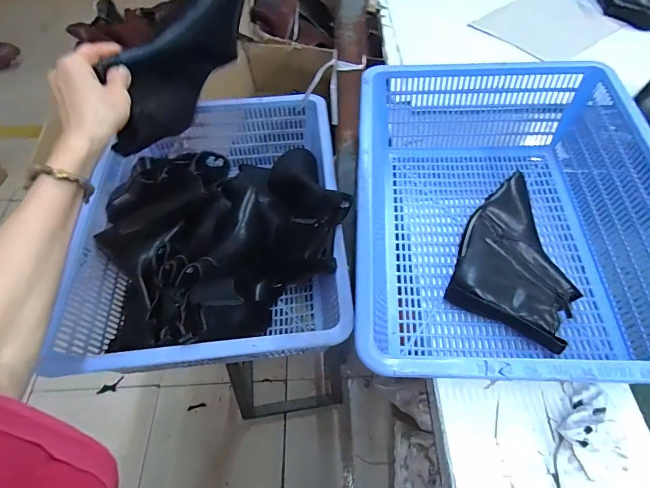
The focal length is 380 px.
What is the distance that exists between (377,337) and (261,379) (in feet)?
2.743

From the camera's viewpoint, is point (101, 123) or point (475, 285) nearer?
point (101, 123)

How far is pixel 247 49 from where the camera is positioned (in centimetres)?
138.8

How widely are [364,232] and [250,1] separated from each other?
54.23 inches

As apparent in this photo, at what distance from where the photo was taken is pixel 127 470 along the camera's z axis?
108.3 centimetres

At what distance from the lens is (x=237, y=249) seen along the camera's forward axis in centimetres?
57.7

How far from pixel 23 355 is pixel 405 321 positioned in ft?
1.317

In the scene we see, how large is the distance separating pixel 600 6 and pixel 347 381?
1.229 meters

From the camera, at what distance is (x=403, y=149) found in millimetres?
685

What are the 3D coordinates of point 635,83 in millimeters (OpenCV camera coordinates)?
(612, -316, 717)

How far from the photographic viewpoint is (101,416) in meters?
1.192

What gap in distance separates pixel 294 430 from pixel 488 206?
0.903 meters

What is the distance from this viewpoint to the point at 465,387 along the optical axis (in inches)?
18.12

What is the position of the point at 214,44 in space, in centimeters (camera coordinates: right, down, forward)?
(-15.0, -27.2, 53.0)

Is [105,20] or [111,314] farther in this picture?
[105,20]

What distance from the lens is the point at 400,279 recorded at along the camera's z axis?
1.787 ft

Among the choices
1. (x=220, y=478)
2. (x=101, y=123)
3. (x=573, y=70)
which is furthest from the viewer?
(x=220, y=478)

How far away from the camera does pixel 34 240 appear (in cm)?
34.4

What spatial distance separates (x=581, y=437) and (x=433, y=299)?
22.1cm

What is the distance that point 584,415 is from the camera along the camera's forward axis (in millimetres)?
409

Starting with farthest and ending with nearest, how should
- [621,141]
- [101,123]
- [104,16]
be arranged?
[104,16] > [621,141] > [101,123]

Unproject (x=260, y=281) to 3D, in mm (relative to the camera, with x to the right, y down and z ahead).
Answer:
(-101, 60, 613)
